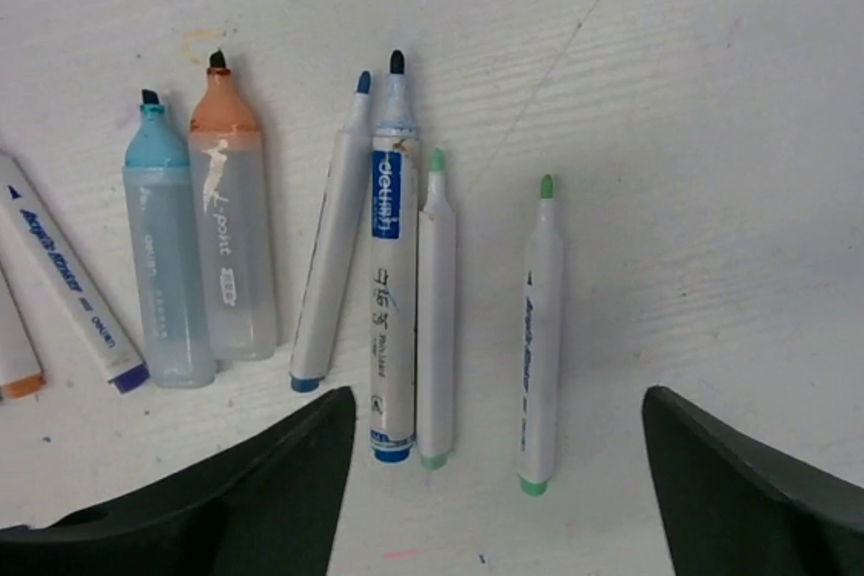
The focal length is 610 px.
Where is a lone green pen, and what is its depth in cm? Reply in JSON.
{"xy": [538, 338], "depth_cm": 21.1}
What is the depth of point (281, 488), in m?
0.104
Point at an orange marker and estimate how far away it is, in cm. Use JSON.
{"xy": [230, 230], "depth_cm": 20.1}
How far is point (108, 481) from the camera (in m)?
0.238
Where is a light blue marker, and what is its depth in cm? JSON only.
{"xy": [165, 253], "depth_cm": 20.2}
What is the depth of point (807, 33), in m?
0.185
